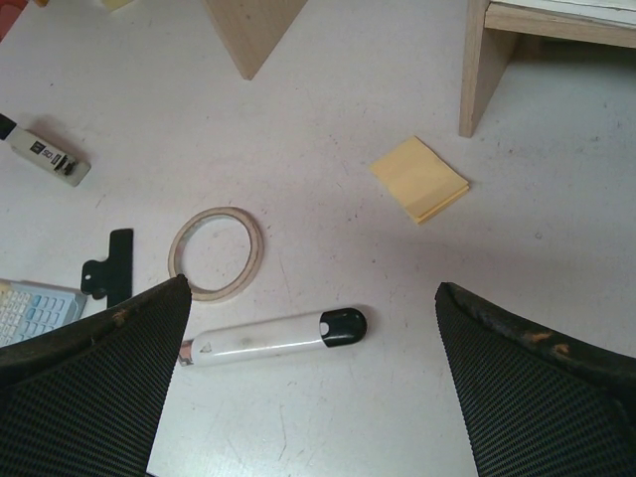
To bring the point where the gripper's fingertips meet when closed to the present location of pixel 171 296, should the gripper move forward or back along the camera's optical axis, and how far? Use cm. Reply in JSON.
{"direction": "back", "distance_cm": 1.9}

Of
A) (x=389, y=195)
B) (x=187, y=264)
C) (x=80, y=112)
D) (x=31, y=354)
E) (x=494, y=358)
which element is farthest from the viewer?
(x=80, y=112)

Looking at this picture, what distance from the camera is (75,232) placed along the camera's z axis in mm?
433

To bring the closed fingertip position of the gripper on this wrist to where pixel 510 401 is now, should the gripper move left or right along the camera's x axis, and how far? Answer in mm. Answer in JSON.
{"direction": "right", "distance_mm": 48}

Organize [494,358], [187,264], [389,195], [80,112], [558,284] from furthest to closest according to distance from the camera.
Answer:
[80,112] → [187,264] → [389,195] → [558,284] → [494,358]

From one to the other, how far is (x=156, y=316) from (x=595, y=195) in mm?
320

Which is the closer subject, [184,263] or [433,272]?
[433,272]

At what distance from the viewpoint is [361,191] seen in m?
0.35

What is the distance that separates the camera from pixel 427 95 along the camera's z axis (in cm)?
37.2

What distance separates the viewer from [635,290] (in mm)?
265

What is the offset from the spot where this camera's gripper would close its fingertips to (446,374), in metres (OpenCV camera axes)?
(0.093, 0.076, 0.128)

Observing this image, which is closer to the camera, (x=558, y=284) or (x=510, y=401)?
(x=510, y=401)

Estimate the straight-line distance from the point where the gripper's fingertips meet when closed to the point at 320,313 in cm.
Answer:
16.2

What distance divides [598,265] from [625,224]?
38mm

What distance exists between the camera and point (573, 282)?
27.7 cm

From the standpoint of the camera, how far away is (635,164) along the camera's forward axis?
0.972 feet

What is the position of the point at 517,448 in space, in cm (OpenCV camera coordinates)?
(4.6, 4.8, 9.0)

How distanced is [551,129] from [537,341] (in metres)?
0.30

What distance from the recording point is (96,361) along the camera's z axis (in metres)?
0.09

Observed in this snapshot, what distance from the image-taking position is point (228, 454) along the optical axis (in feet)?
0.98

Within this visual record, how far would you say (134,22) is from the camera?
1.841ft

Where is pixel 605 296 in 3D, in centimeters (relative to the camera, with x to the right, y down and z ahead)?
(19.9, 3.7, 26.8)

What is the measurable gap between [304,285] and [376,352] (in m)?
0.08

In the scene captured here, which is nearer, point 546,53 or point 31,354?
point 31,354

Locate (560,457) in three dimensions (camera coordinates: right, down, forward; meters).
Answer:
(0.047, 0.041, 0.075)

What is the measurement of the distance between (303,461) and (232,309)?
133mm

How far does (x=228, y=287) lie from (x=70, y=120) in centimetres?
36.0
